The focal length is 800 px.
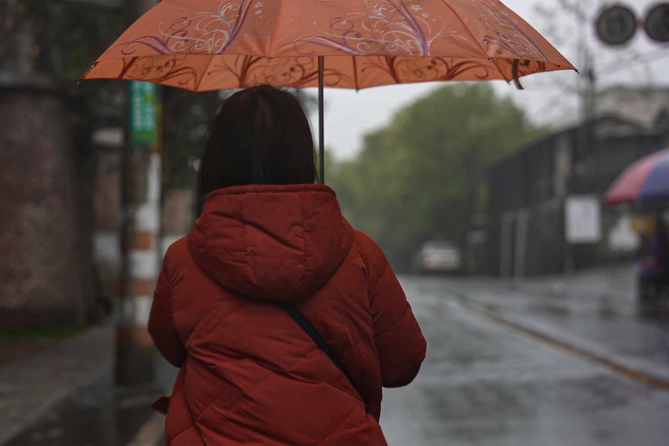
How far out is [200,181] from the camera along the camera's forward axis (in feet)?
7.32

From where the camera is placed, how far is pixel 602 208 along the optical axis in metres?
30.7

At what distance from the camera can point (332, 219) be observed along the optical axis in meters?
2.08

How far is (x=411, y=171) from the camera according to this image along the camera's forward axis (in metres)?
52.8

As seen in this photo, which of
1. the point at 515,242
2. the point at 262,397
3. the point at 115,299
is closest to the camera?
the point at 262,397

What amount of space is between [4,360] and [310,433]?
887 cm

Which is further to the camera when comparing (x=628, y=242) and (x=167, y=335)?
(x=628, y=242)

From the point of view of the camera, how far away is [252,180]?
215 cm

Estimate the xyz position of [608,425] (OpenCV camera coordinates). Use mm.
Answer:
(2096, 1550, 6113)

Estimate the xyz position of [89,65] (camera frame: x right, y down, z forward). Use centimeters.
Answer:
(-351, -226, 1142)

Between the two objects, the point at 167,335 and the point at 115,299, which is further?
the point at 115,299

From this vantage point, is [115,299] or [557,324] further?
[115,299]

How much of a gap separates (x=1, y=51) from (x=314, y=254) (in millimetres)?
11958

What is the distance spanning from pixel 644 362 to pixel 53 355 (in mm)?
7165

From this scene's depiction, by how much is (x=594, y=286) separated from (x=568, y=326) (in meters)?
13.8

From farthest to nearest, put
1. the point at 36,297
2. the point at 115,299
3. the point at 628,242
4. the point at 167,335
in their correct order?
the point at 628,242
the point at 115,299
the point at 36,297
the point at 167,335

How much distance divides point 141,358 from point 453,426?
10.9 ft

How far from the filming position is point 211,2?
271cm

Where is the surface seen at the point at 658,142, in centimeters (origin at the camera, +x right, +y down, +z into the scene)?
(1327, -332, 3269)

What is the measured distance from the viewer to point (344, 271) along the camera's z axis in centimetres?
209

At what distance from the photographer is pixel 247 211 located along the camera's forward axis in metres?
2.03

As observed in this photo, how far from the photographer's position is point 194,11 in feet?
8.86

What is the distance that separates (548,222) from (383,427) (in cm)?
3068
